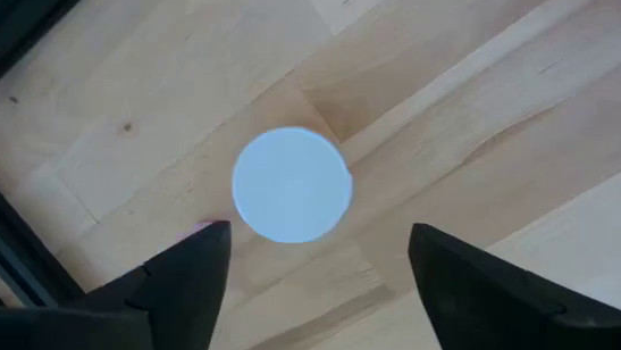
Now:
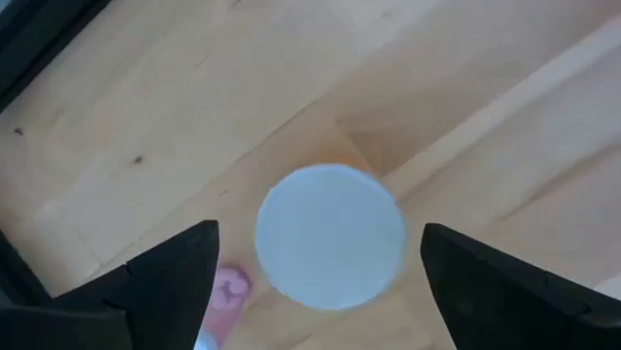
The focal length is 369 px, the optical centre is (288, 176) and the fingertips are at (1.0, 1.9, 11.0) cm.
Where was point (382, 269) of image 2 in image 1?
[332, 214]
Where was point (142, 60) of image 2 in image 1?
[129, 37]
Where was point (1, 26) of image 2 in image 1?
out of view
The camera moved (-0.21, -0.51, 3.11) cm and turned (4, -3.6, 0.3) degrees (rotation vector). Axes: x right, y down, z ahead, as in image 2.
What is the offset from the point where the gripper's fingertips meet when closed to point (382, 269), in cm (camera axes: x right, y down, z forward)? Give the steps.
Match in image 1: (332, 214)
Lens distortion: small
With the camera's turn undone = (332, 214) rotated by (-4, 3.6, -0.3) degrees = (357, 240)
Parallax in y = 240 − 269 = -29 px
Pixels from centre = 240 − 176 = 64 px
Depth = (focal length × move down − pixels from centre × move ahead) ÷ parallax = (369 × (-0.51) − 64 × 3.11) ÷ (-29) = (-188.19 − 199.04) ÷ (-29) = -387.23 ÷ (-29) = 13.4 cm
Right of the camera = (x − centre x) × depth ÷ focal length = (382 − 288) × 13.4 ÷ 369 = 3.4 cm
Down from the camera = (y − centre y) × depth ÷ focal length = (269 − 176) × 13.4 ÷ 369 = 3.4 cm
Offset = (right, down, depth) − fingertips = (3.4, 3.4, 13.4) − (1.0, 1.9, 11.0) = (2.4, 1.5, 2.4) cm
Would the fingertips close on that exact spot? no
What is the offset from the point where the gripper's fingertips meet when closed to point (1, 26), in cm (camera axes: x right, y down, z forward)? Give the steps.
Match in image 1: out of view, so can't triangulate
Estimated depth ≈ 17.5 cm
Right of the camera ≈ -13.8 cm
Down from the camera ≈ -7.2 cm
Offset = (right, down, depth) − fingertips = (-13.8, -7.2, 17.5) − (1.0, 1.9, 11.0) = (-14.8, -9.1, 6.5) cm
Would the fingertips close on that exact spot? no
